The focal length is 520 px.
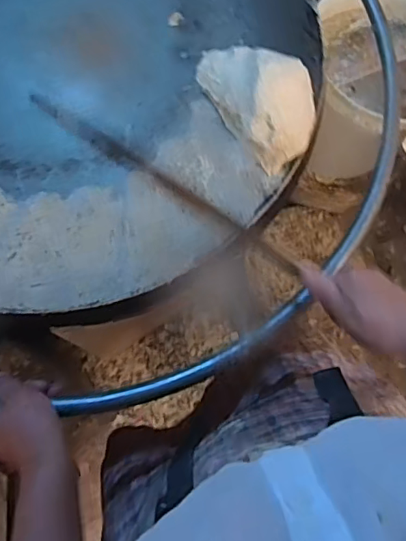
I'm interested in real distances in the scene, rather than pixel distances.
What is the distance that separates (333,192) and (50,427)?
77.7cm

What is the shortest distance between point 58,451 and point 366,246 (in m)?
1.113

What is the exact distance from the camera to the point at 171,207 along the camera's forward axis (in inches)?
21.64

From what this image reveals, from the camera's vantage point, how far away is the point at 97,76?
55.9 cm

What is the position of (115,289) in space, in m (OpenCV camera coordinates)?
(-0.088, 0.014, 0.534)

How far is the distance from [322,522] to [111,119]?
428 millimetres

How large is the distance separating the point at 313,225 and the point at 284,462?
0.938m

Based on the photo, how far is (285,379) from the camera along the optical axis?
63.7cm

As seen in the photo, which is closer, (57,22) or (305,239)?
(57,22)

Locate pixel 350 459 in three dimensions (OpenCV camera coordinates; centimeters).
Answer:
(7.5, 9.1, 29.7)

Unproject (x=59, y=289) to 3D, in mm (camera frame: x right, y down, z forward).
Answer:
(-146, 14, 533)

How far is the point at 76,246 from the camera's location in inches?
21.13

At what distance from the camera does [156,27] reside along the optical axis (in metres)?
0.581

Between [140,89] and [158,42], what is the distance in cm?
6.9

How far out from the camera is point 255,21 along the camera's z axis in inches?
23.27

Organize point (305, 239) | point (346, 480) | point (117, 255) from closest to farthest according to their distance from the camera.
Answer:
point (346, 480)
point (117, 255)
point (305, 239)

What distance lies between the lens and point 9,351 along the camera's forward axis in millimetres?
1226

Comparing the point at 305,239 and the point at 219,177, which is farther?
the point at 305,239

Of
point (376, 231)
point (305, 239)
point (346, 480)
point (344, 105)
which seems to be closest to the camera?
point (346, 480)

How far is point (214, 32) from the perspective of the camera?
588 millimetres

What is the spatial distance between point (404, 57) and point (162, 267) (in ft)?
2.149

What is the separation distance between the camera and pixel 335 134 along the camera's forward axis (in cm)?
105.5

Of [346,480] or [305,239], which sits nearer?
[346,480]
